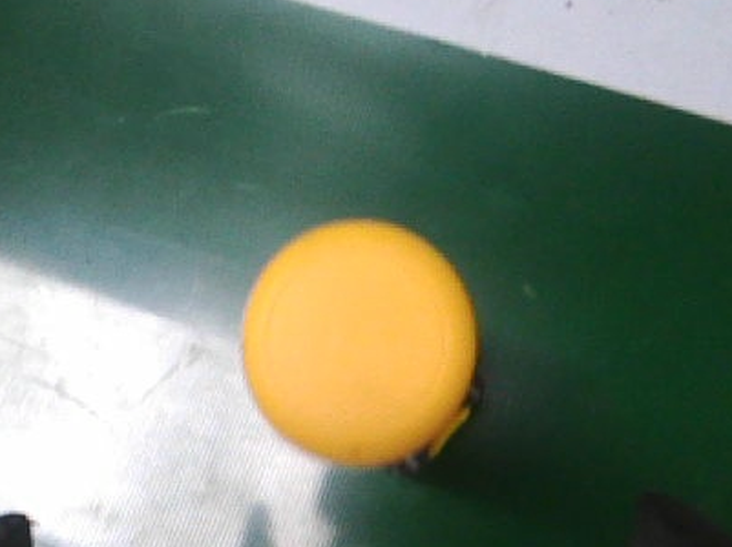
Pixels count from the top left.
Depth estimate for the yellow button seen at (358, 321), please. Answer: The depth is 12.9 centimeters.
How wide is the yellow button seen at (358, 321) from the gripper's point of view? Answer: Probably around 3.4 centimeters.
